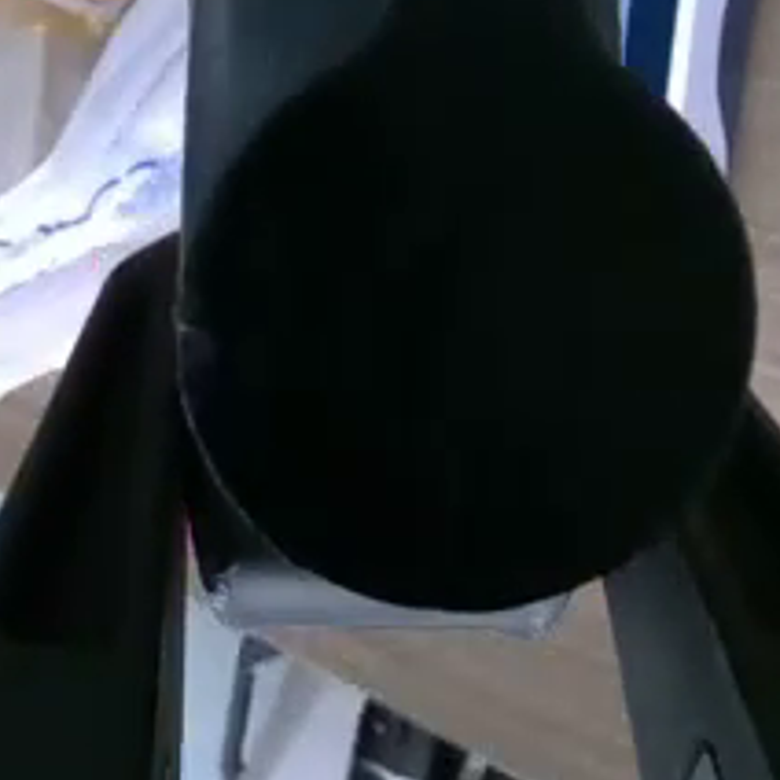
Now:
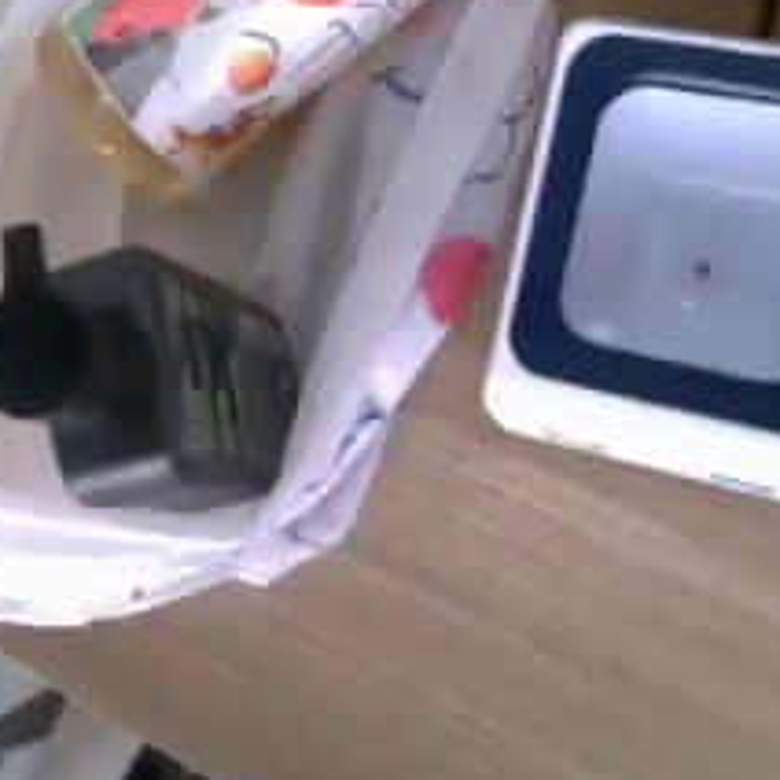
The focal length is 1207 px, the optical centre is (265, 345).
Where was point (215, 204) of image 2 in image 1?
hidden
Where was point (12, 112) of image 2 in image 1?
out of view
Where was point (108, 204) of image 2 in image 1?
[34, 60]
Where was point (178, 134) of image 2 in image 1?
out of view
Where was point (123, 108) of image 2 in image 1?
out of view
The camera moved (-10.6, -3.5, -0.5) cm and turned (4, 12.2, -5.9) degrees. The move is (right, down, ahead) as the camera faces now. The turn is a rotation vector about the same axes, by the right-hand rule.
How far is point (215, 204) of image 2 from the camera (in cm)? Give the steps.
In image 1: hidden, so can't triangulate
Estimated depth ~ 39.3 cm
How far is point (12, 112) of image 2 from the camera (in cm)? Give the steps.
In image 1: out of view, so can't triangulate
Estimated depth ~ 40.6 cm
